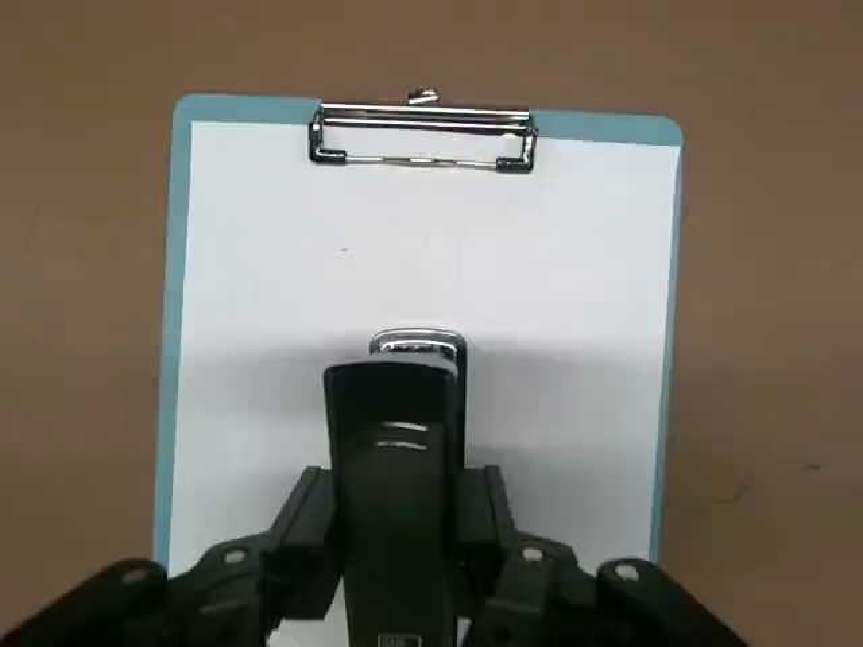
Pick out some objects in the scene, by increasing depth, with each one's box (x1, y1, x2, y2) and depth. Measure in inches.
- white paper sheet: [170, 123, 680, 573], 8.8 in
- blue clipboard: [152, 94, 682, 563], 8.9 in

